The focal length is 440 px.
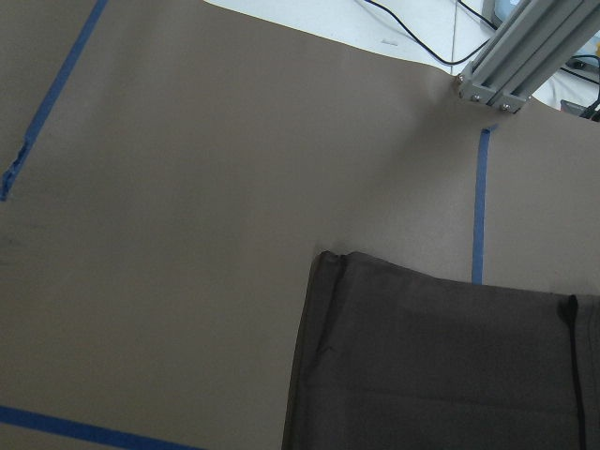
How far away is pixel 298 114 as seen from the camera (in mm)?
416

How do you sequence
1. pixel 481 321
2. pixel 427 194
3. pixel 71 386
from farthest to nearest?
pixel 427 194
pixel 481 321
pixel 71 386

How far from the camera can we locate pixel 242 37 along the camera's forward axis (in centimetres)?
43.8

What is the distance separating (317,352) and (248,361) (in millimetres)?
53

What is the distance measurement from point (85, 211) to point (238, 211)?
120mm

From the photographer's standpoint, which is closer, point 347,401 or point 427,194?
point 347,401

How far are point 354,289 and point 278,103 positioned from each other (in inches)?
7.49

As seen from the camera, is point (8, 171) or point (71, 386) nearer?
point (71, 386)

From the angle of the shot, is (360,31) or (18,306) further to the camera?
(360,31)

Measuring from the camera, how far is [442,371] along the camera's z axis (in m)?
0.349

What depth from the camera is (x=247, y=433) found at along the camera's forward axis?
31.0 centimetres

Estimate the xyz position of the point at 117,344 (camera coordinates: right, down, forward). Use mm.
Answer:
(-132, 85, 316)

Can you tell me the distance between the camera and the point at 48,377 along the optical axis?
300mm

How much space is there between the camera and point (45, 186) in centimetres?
34.8

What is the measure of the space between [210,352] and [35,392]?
11.9 cm

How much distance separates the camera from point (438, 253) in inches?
15.34

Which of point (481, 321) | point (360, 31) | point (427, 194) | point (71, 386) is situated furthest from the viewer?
point (360, 31)

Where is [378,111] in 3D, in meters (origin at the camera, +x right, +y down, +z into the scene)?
(0.078, -0.116, 0.435)

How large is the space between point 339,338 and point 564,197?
28.0 cm

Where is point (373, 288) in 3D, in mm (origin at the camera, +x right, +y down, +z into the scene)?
(61, 51, 364)

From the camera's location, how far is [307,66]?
43.9 cm

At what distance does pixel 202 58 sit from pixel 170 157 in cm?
11.3

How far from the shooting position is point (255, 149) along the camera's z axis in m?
0.395
